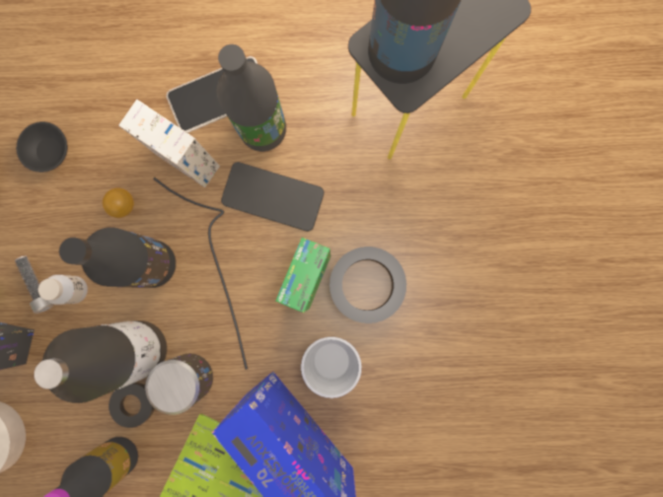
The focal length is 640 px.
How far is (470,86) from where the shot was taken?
37.16 inches

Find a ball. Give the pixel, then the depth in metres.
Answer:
(117, 202), 0.946 metres

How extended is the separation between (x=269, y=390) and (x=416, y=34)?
19.36 inches

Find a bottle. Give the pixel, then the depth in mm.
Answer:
(63,289), 910 mm

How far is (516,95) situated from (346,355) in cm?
48.3

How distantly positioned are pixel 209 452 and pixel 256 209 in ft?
1.228

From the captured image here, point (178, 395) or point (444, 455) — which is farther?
point (444, 455)

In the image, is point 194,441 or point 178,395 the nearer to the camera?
point 178,395

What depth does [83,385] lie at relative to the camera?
710 millimetres

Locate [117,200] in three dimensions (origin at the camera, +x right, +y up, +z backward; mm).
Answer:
(-321, 72, -946)

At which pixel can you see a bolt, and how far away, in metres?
(32,285), 0.960 metres

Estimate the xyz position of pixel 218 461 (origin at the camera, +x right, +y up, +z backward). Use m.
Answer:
(-0.170, -0.321, -0.953)

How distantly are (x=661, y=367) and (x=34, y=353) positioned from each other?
95.8cm

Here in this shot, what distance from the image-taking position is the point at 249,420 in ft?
2.266

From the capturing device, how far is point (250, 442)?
689 millimetres

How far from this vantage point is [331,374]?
96.7 cm

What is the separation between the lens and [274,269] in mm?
983

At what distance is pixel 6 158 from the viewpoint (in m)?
0.998

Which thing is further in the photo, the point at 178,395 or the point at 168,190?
the point at 168,190

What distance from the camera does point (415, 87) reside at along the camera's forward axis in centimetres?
70.1
